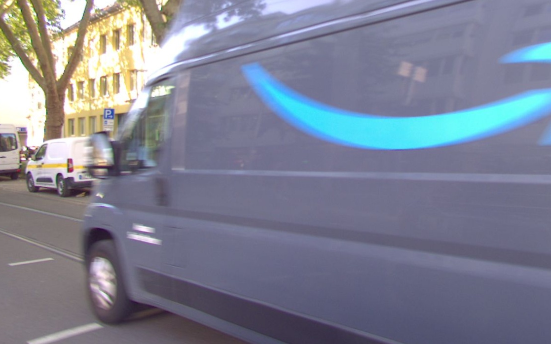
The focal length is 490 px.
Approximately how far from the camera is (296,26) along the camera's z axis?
253cm

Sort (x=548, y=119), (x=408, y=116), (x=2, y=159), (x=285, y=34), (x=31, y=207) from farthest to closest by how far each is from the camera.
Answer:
(x=2, y=159) > (x=31, y=207) > (x=285, y=34) > (x=408, y=116) > (x=548, y=119)

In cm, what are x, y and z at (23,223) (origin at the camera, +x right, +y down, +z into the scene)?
(-509, 100, 1049)

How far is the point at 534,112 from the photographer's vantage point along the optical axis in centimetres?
159

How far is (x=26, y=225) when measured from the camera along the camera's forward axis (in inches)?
403

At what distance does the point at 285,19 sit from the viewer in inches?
103

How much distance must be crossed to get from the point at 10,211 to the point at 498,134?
13144mm

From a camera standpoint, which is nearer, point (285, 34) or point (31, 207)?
point (285, 34)

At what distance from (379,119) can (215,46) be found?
4.51 feet

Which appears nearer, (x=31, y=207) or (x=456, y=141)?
(x=456, y=141)

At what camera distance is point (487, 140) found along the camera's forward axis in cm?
171

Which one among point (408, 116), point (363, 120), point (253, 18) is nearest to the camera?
point (408, 116)

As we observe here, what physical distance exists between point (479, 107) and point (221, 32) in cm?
180

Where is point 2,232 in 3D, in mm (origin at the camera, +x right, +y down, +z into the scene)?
(-4993, 1064, 9526)

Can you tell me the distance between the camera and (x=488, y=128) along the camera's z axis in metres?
1.71

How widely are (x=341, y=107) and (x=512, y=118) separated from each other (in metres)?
0.81

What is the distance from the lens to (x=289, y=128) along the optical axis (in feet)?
8.48

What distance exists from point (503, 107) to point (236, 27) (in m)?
1.79

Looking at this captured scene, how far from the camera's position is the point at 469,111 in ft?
5.83

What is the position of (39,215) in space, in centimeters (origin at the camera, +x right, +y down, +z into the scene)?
(-541, 96, 1185)

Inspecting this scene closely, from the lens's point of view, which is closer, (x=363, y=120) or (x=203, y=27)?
(x=363, y=120)

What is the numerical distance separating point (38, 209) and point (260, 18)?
12065 millimetres

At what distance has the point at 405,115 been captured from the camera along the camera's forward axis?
2.02 meters
